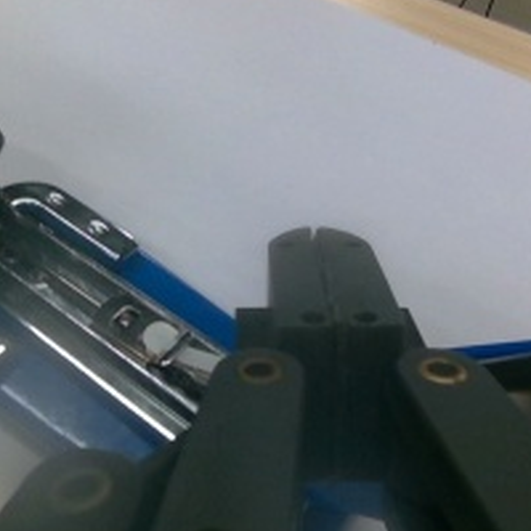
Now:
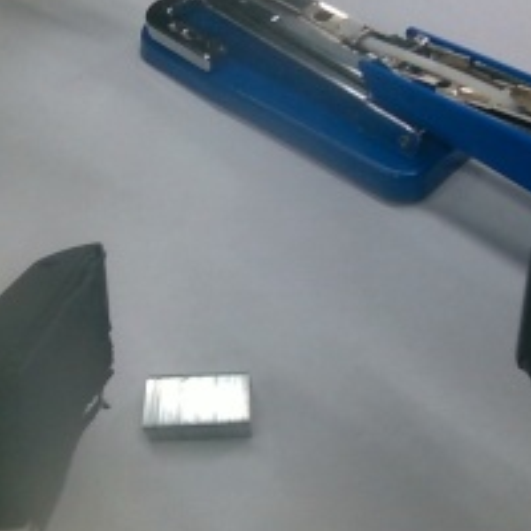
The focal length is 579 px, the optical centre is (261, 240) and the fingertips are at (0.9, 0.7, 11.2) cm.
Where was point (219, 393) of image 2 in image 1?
out of view
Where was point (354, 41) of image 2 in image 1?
[165, 361]
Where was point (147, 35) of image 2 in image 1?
out of view
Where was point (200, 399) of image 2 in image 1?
out of view
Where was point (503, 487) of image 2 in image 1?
out of view
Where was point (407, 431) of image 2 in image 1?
out of view
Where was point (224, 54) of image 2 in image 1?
[3, 355]
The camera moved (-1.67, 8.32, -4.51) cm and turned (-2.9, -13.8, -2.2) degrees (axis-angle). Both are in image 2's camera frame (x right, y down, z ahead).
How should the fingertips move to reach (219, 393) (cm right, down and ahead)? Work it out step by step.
Match in image 1: out of view, so can't triangulate
Estimated depth ≈ 13.1 cm
Right of the camera = (x − centre x) × depth / focal length = (219 − 261) × 13.1 / 579 = -1.0 cm
Down from the camera = (y − centre y) × depth / focal length = (393 − 240) × 13.1 / 579 = 3.5 cm
From the fingertips = (right, down, depth) − fingertips = (-1.0, 3.5, 13.1) − (0.9, 0.7, 11.2) = (-1.9, 2.8, 1.9) cm
If I closed now, would that point be between the fingertips? no
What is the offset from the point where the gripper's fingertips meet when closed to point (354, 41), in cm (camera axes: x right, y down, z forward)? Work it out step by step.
Match in image 1: (165, 361)
Lens distortion: small
Corrected for the turn = (165, 361) rotated by (2.9, 13.8, 2.2) degrees = (302, 328)
Parallax in y = 328 − 41 = 287 px
Pixels from centre = 328 − 240 = 88 px
Depth = (focal length × move down − pixels from centre × move ahead) / parallax = (579 × 8.32 − 88 × (-4.51)) / 287 = (4817.28 − (-396.88)) / 287 = 5214.16 / 287 = 18.2 cm
Right of the camera = (x − centre x) × depth / focal length = (354 − 261) × 18.2 / 579 = 2.9 cm
Down from the camera = (y − centre y) × depth / focal length = (41 − 240) × 18.2 / 579 = -6.3 cm
From the fingertips = (right, down, depth) − fingertips = (2.9, -6.3, 18.2) − (0.9, 0.7, 11.2) = (2.0, -7.0, 7.0) cm
If I closed now, would that point be between the fingertips? no
